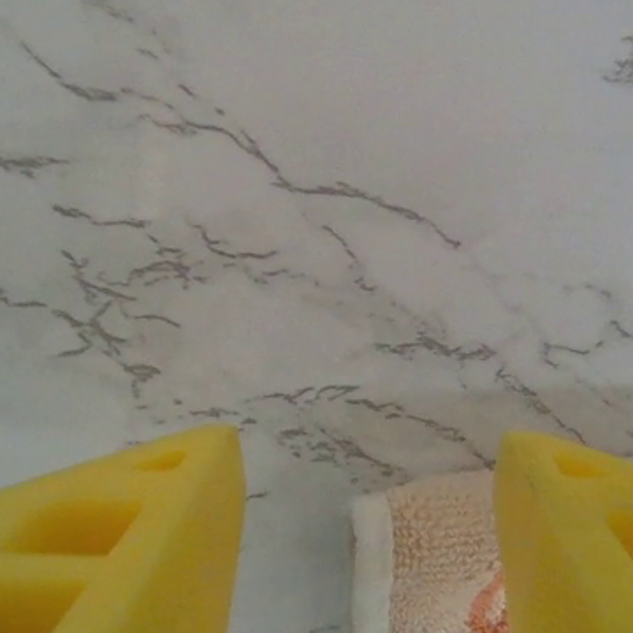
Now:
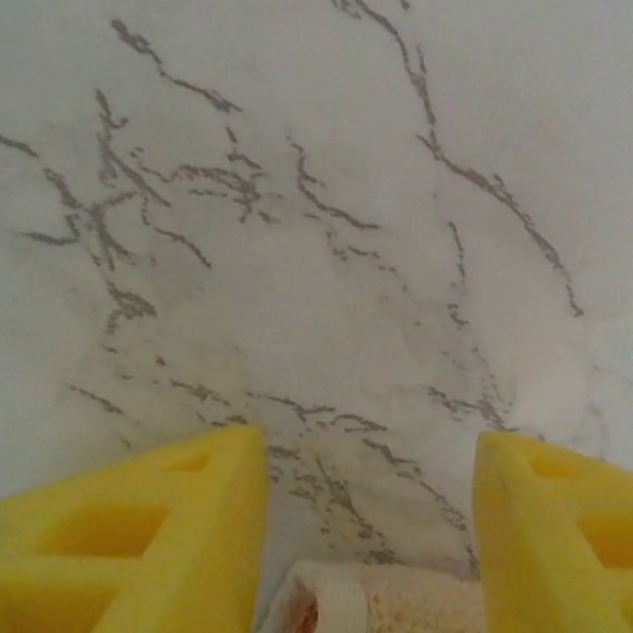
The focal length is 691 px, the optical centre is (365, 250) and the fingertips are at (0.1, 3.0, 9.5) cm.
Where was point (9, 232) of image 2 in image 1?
[49, 358]
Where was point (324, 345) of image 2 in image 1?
[282, 345]
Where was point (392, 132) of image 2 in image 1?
[253, 189]
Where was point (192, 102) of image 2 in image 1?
[120, 231]
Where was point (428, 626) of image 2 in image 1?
[454, 517]
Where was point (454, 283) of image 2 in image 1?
[350, 265]
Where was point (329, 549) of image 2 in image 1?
[364, 494]
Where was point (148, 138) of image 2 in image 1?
[104, 264]
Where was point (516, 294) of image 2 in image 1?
[400, 252]
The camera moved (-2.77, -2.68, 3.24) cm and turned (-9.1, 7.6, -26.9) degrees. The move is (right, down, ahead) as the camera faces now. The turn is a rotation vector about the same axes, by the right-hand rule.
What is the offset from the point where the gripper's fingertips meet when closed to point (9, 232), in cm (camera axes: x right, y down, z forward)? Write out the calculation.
Match in image 1: (49, 358)
Lens distortion: small
With the camera's turn undone = (49, 358) rotated by (9.1, -7.6, 26.9) degrees = (-59, 66)
Shift in y = 66 - 232 = -166 px
Pixels from centre = 66 - 250 = -184 px
Depth = (focal length * move down - pixels from centre * move ahead) / shift = (691 * (-2.68) - (-184) * 3.24) / (-166) = (-1851.88 - (-596.16)) / (-166) = -1255.72 / (-166) = 7.6 cm
Right of the camera = (x - centre x) * depth / focal length = (9 - 365) * 7.6 / 691 = -3.9 cm
Down from the camera = (y - centre y) * depth / focal length = (232 - 250) * 7.6 / 691 = -0.2 cm
Offset = (right, down, depth) - fingertips = (-3.9, -0.2, 7.6) - (0.1, 3.0, 9.5) = (-4.0, -3.2, -1.9) cm
Between the fingers? no
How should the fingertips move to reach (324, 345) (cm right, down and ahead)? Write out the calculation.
Match in image 1: (282, 345)
Lens distortion: small
With the camera's turn undone = (282, 345) rotated by (9.1, -7.6, 26.9) degrees = (181, 169)
Shift in y = 169 - 345 = -176 px
Pixels from centre = 169 - 250 = -81 px
Depth = (focal length * move down - pixels from centre * move ahead) / shift = (691 * (-2.68) - (-81) * 3.24) / (-176) = (-1851.88 - (-262.44)) / (-176) = -1589.44 / (-176) = 9.0 cm
Right of the camera = (x - centre x) * depth / focal length = (324 - 365) * 9.0 / 691 = -0.5 cm
Down from the camera = (y - centre y) * depth / focal length = (345 - 250) * 9.0 / 691 = 1.2 cm
Offset = (right, down, depth) - fingertips = (-0.5, 1.2, 9.0) - (0.1, 3.0, 9.5) = (-0.6, -1.8, -0.5) cm
Between the fingers? maybe
